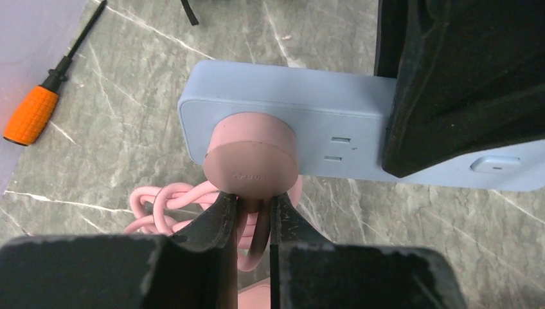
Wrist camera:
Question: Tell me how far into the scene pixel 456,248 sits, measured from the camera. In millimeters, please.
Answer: 204 millimeters

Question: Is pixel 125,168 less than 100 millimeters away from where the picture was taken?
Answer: No

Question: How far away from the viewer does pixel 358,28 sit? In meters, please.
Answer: 0.254 meters

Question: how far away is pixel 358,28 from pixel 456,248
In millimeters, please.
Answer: 201 millimeters

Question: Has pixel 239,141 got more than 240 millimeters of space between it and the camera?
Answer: No

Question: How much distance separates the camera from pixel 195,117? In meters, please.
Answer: 0.107 meters

